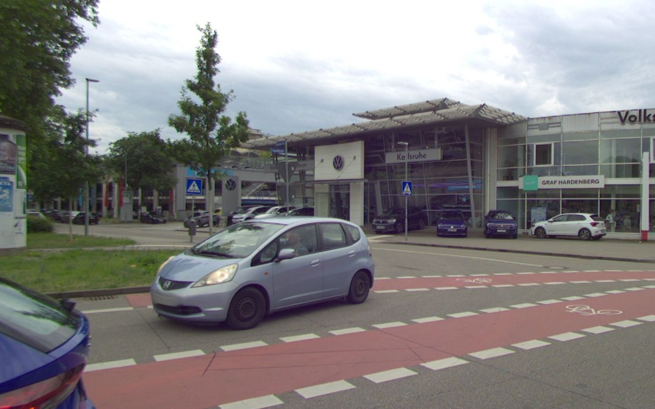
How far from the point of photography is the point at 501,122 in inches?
1237

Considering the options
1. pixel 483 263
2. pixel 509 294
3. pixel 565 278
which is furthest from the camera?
pixel 483 263

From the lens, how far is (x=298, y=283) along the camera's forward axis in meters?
7.47

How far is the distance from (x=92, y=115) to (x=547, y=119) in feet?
82.5

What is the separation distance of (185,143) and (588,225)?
20.9 m

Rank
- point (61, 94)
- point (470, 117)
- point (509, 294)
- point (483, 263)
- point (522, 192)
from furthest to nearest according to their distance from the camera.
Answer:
point (522, 192), point (470, 117), point (61, 94), point (483, 263), point (509, 294)

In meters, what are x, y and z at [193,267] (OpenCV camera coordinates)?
(-1.82, 0.83, 7.01)

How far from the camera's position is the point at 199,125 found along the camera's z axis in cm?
1418

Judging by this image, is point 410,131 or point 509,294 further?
point 410,131

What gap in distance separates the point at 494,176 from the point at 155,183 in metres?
43.5

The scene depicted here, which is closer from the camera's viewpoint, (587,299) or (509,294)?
(587,299)

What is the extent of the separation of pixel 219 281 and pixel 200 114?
362 inches

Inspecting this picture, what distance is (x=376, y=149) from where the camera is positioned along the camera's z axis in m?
37.6

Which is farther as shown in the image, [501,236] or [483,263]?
[501,236]

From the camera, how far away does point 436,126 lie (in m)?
32.4

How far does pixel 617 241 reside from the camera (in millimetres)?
24333

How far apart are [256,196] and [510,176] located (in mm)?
49773

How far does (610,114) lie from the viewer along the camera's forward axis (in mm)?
27776

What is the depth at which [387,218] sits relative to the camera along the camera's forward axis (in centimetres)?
3126

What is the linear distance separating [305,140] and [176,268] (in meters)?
34.7

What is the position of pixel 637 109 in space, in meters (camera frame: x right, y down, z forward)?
(17.80, -5.29, 27.05)

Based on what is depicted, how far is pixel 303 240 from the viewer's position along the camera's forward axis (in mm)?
9067

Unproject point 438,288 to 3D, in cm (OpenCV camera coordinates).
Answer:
(233, 169, 1019)
